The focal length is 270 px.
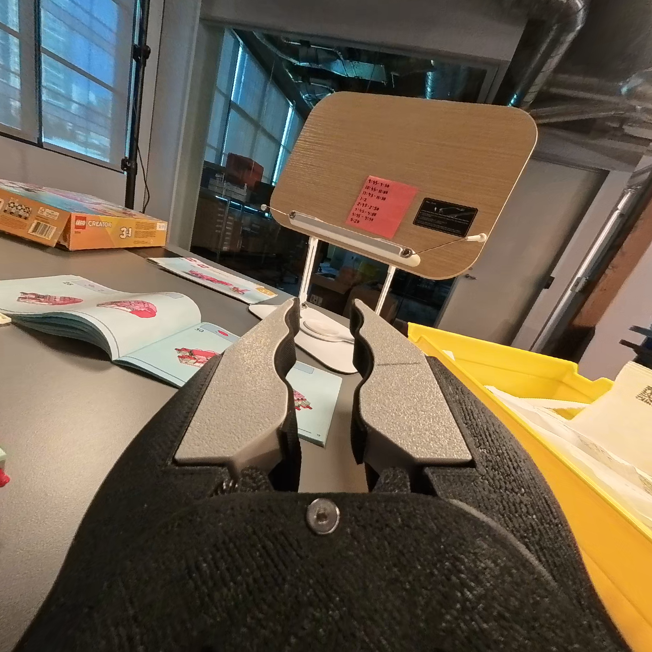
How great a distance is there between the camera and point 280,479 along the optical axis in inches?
7.03

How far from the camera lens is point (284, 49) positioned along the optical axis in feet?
10.508

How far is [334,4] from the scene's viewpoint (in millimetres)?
2337

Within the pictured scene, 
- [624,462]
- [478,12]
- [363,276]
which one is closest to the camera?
[624,462]

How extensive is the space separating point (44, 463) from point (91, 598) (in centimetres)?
15.6

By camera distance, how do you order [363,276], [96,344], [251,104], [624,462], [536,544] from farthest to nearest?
[251,104]
[363,276]
[96,344]
[624,462]
[536,544]

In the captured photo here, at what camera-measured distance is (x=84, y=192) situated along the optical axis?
105.67 inches

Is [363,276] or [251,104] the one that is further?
[251,104]

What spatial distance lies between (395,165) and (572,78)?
3429 millimetres

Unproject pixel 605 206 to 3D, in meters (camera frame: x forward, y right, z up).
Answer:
(2.975, 3.031, 1.297)

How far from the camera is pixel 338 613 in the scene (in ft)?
0.130

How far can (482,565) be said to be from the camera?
44 millimetres

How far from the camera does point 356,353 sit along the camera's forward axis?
0.350 ft

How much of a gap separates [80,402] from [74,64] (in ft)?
12.175

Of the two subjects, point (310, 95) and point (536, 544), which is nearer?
point (536, 544)

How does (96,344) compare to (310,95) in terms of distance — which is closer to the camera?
(96,344)

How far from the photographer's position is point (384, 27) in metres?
2.259

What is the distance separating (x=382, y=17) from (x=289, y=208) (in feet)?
9.849

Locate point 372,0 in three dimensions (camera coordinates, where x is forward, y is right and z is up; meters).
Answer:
(2.244, 0.380, 2.673)

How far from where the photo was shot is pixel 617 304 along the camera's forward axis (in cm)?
244.2

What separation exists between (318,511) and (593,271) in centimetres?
309.7

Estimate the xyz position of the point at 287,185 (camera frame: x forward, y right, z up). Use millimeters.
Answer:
(459, -65, 236)

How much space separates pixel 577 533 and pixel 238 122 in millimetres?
5206
